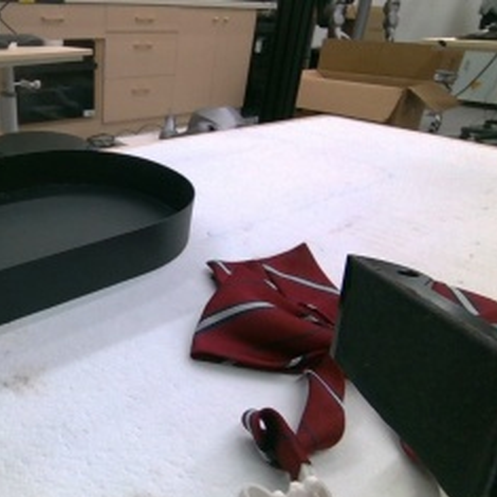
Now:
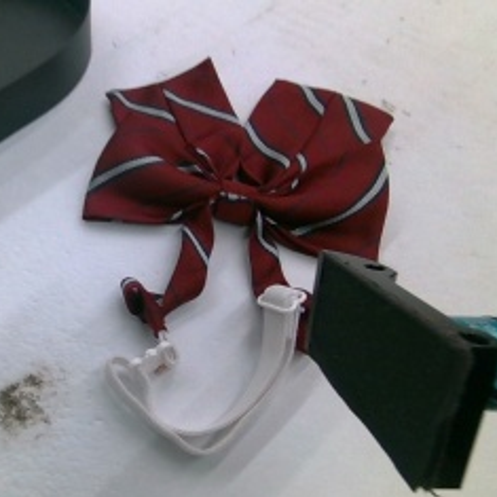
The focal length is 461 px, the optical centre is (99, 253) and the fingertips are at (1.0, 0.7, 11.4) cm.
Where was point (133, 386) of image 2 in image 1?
out of view
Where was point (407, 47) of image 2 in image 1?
[493, 262]
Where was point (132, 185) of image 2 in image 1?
[244, 327]
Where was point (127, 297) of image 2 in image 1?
[254, 429]
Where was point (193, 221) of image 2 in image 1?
[316, 368]
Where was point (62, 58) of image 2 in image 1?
[161, 230]
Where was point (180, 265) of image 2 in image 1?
[312, 406]
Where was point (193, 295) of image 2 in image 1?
[331, 441]
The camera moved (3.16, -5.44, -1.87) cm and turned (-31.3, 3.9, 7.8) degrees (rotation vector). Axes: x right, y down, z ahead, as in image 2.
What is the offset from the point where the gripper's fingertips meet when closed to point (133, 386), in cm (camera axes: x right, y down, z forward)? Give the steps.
Same point in image 1: out of view, so can't triangulate
Estimated depth ≈ 17.3 cm
Right of the camera = (x - centre x) · depth / focal length = (133 - 99) · 17.3 / 461 = 1.3 cm
Down from the camera = (y - centre y) · depth / focal length = (386 - 253) · 17.3 / 461 = 5.0 cm
Offset = (right, down, depth) - fingertips = (1.3, 5.0, 17.3) - (1.0, 0.7, 11.4) = (0.3, 4.3, 5.9) cm
Is that point where the fingertips would close? no
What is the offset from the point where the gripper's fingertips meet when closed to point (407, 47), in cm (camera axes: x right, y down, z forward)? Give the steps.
Same point in image 1: (493, 262)
Lens distortion: small
Without the rotation = (493, 262) rotated by (31.3, -3.9, -7.8) degrees = (487, -70)
Disparity in y = -70 - 47 = -117 px
Pixels from centre = -70 - 253 = -323 px
Depth = (focal length · move down - pixels from centre · move ahead) / disparity = (461 · (-5.44) - (-323) · (-1.87)) / (-117) = (-2507.84 - 604.01) / (-117) = -3111.85 / (-117) = 26.6 cm
Right of the camera ≈ 18.0 cm
Down from the camera ≈ -12.1 cm
Offset = (right, down, depth) - fingertips = (18.0, -12.1, 26.6) - (1.0, 0.7, 11.4) = (17.0, -12.8, 15.2) cm
Is that point where the fingertips would close? no
